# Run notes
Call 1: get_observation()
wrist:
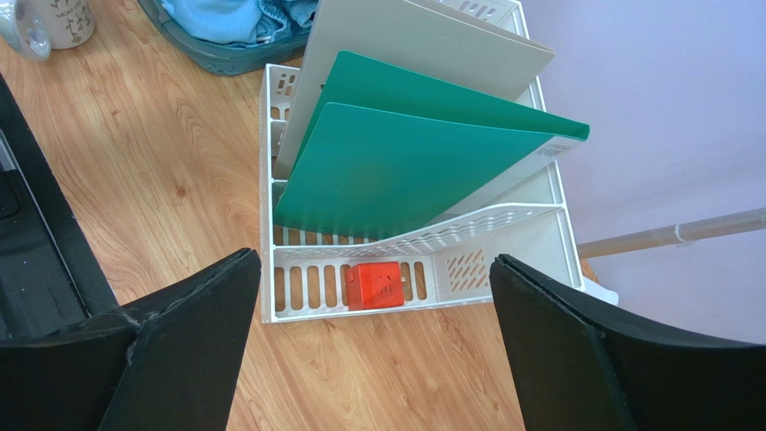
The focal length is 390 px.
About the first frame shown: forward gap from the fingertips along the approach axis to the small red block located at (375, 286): 16.4 cm
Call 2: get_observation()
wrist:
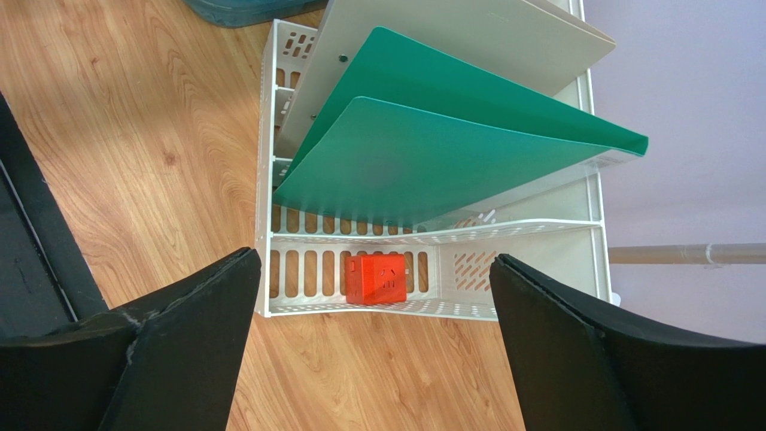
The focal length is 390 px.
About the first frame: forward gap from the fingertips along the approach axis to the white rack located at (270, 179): 24.0 cm
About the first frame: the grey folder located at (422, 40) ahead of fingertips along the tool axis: 26.8 cm
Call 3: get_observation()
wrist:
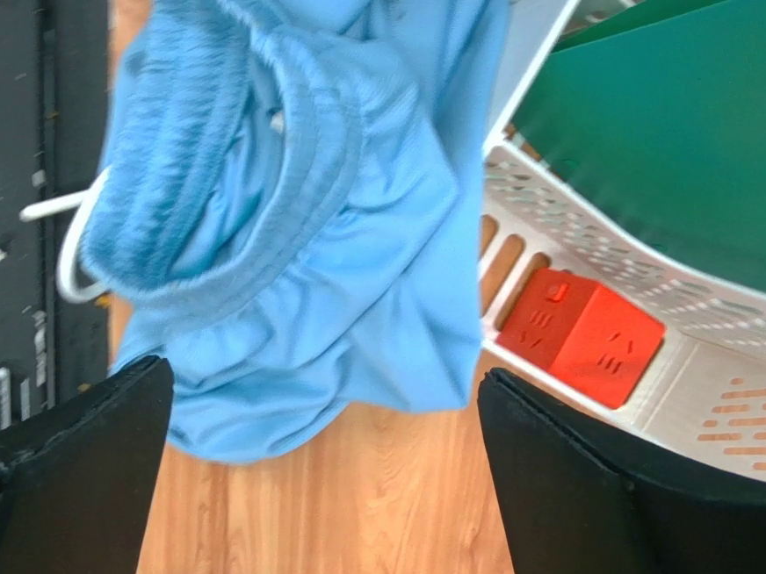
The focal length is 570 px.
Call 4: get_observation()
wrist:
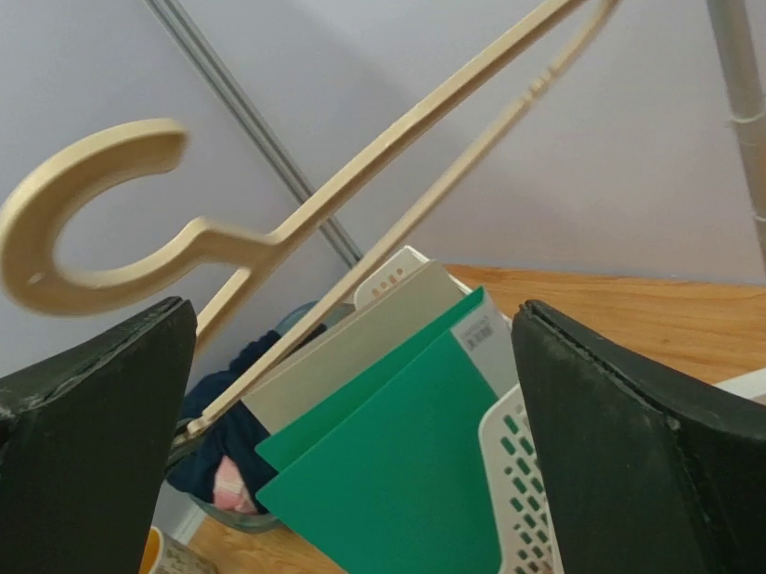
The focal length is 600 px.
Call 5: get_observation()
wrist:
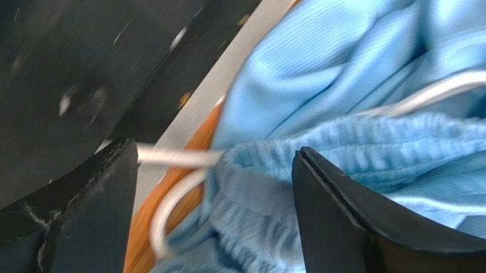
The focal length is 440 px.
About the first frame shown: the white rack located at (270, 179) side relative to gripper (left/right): left
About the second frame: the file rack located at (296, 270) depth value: 48.7 cm
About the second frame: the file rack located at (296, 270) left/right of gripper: left
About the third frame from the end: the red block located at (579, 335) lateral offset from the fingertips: 14.0 cm to the right
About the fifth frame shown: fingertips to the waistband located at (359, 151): 6.0 cm
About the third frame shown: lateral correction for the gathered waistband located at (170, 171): left
